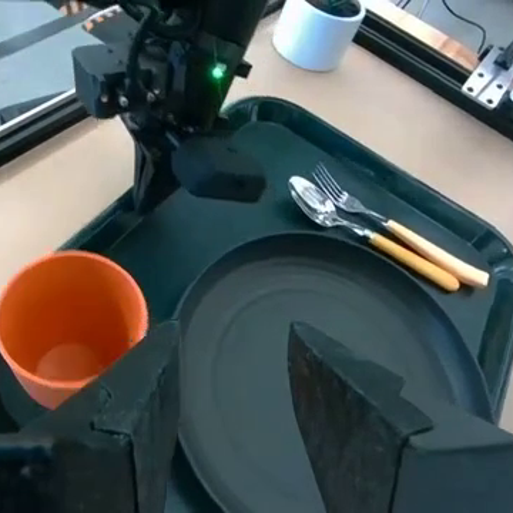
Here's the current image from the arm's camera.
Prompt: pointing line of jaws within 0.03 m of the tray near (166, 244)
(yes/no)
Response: No

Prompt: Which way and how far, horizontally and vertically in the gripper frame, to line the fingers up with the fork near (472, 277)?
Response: 0.257 m to the right and 0.110 m down

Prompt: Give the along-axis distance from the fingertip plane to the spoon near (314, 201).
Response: 0.355 m

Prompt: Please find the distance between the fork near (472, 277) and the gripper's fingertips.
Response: 0.420 m

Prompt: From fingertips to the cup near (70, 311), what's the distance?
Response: 0.255 m

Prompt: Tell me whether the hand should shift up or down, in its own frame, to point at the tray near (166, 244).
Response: Down

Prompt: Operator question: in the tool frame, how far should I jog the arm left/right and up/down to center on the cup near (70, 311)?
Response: 0.102 m to the left and 0.097 m down

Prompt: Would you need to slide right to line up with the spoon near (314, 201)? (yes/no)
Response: Yes

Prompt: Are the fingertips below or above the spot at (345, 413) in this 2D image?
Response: Above

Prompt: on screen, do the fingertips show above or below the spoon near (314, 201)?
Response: Below

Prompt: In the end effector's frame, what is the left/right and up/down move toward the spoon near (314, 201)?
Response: 0.108 m to the right and 0.046 m down

